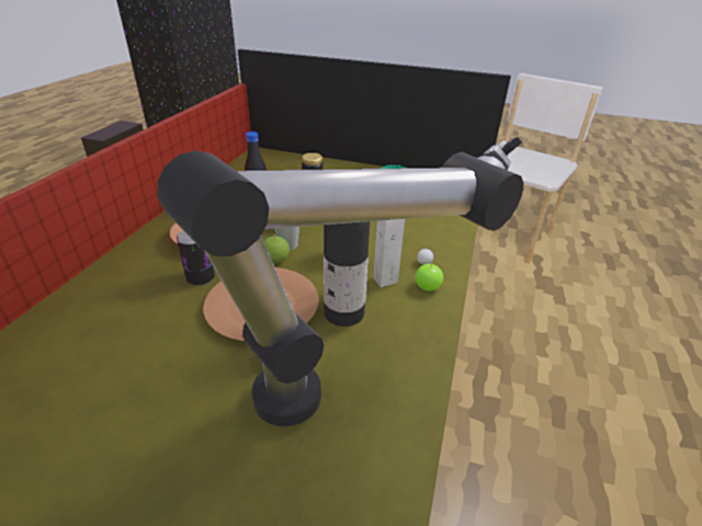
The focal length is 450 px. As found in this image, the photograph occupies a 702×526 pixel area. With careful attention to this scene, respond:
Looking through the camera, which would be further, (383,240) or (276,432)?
(383,240)

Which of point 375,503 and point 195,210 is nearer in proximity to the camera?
point 195,210

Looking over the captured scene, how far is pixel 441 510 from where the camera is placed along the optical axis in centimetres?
135.6

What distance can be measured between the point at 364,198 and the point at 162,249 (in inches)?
30.62

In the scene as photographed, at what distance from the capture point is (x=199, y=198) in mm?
446

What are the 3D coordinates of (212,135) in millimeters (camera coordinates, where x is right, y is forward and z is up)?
(-455, 1467, 419)

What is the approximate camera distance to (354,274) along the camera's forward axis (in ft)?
2.827

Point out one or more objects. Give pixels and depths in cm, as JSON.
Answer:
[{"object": "can", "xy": [194, 261], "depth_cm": 98.9}, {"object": "box", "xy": [387, 251], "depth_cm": 99.3}, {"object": "bottle", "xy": [346, 272], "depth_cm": 85.4}]

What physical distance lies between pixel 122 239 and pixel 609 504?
5.347ft

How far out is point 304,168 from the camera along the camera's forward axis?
4.314ft

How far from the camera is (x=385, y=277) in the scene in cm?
103.7

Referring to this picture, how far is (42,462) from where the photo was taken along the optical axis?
0.678 meters

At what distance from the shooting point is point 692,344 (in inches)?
77.31

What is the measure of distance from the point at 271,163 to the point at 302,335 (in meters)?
1.086

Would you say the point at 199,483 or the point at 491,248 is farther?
the point at 491,248

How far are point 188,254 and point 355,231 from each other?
40.6 cm

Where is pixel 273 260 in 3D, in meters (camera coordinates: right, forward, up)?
(-0.188, 1.085, 0.007)

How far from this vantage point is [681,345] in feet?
6.418
